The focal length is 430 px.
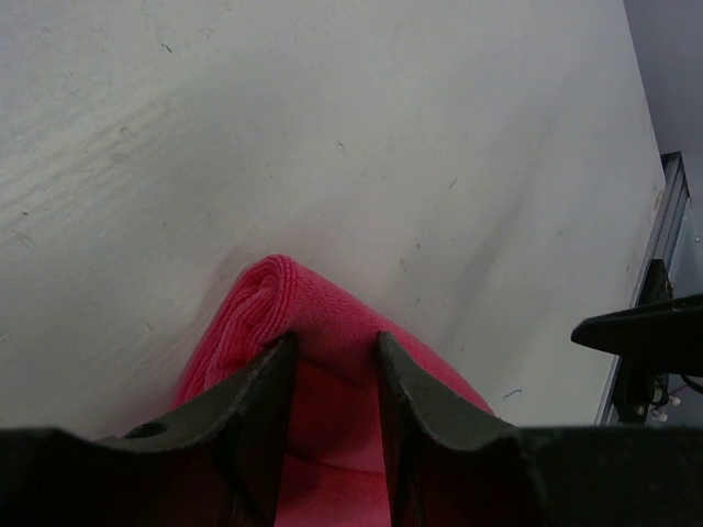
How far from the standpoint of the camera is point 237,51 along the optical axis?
156mm

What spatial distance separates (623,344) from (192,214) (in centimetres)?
16.4

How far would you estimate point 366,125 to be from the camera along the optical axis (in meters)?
0.198

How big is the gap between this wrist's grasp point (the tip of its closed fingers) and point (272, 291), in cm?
2.7

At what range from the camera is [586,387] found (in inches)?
14.35

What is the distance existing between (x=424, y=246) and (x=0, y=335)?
17.3 centimetres

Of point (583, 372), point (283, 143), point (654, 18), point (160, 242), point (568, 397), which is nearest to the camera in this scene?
point (160, 242)

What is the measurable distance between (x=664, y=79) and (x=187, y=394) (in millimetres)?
649

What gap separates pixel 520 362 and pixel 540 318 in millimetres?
42

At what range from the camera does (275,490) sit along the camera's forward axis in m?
0.109

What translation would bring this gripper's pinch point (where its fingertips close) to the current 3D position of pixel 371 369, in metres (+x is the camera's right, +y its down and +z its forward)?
(0.013, 0.012, 0.005)

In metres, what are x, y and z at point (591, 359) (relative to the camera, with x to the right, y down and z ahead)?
(0.205, 0.081, 0.374)

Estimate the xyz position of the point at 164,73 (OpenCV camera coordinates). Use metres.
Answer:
(-0.063, -0.063, 0.138)

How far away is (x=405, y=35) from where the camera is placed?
21.9 centimetres

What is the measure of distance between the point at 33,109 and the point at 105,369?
0.245 feet

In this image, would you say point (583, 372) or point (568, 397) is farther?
point (583, 372)

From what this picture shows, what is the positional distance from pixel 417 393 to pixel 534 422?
0.250 meters

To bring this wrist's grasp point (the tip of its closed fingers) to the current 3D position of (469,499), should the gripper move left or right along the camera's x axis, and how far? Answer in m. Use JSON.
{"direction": "right", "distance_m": 0.020}

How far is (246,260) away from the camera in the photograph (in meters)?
0.156

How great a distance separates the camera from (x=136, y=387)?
0.130m

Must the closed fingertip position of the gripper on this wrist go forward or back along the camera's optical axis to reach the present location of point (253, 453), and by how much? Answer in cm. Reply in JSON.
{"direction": "back", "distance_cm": 6.4}

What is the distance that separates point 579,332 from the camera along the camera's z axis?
0.165 metres

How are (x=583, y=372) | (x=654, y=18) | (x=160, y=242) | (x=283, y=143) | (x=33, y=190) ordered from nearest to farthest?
1. (x=33, y=190)
2. (x=160, y=242)
3. (x=283, y=143)
4. (x=583, y=372)
5. (x=654, y=18)

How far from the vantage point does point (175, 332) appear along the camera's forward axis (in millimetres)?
138

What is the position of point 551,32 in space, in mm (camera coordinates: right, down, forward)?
(155, -189, 340)

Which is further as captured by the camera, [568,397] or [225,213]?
[568,397]

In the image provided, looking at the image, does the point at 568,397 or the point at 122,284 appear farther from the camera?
the point at 568,397
